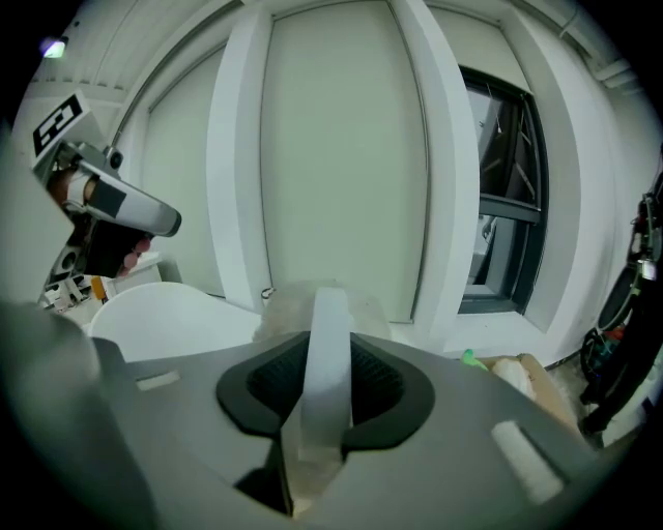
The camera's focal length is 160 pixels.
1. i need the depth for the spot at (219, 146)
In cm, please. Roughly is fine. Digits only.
54
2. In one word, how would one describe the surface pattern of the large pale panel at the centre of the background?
Plain
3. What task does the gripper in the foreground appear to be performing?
The gripper appears to be holding a flat white object between its dark jaws.
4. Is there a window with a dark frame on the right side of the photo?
Yes, there is.
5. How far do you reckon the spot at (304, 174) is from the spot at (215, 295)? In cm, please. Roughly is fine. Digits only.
108
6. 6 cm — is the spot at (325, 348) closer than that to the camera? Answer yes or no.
No
